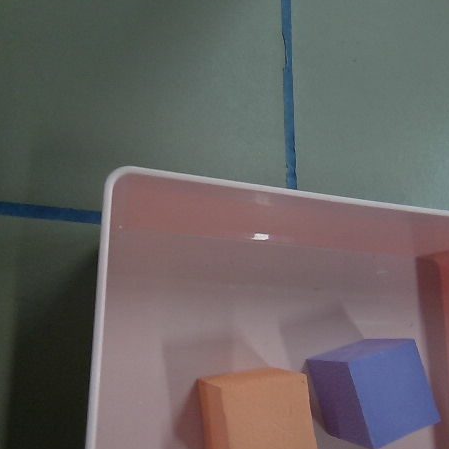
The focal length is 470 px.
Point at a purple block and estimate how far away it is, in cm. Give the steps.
Position in the image: (372, 389)
Edge pixels: (321, 410), (425, 376)
Size in the image = √((425 - 321)² + (410 - 376)²) = 109 px
Real size ≈ 8.2 cm
Distance = focal length × real size / size in the image = 470 × 8.2 / 109 = 35.4 cm
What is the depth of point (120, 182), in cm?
27.2
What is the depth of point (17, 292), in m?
0.325
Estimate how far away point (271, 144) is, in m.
0.419
